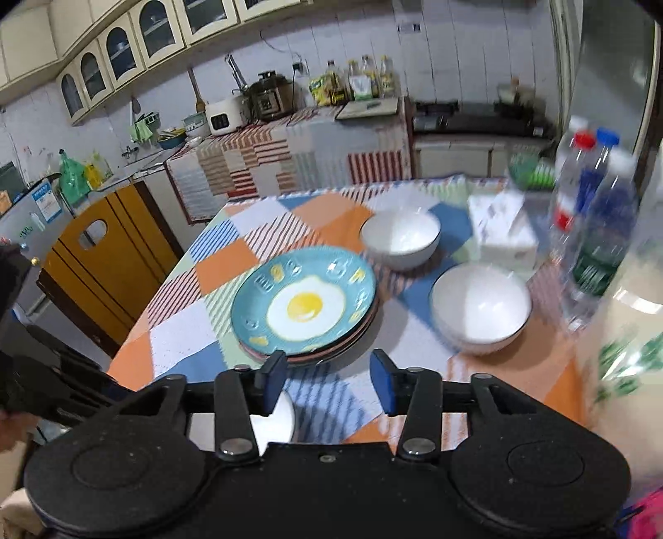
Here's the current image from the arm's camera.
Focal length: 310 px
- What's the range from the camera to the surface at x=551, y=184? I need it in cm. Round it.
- 40 centimeters.
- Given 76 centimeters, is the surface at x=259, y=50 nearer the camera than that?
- No.
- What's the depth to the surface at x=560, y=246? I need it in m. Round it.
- 0.36 meters.
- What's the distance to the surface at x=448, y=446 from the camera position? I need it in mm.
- 256 millimeters.
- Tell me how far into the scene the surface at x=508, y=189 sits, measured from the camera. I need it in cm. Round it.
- 48 centimeters.
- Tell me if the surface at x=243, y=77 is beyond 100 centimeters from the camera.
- Yes.
